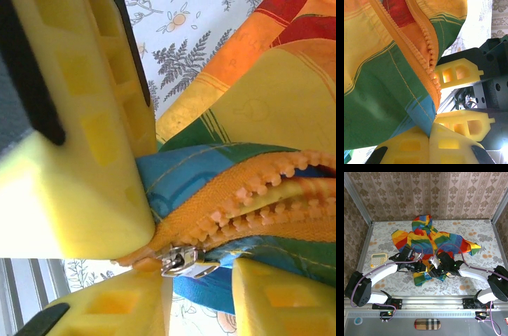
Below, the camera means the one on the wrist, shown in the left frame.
[request] Say how far the tool tip is from the small metal slider @ <182, 262>. Measure in inches. Tell me briefly.
[reply] 1.1in from the fingertips.
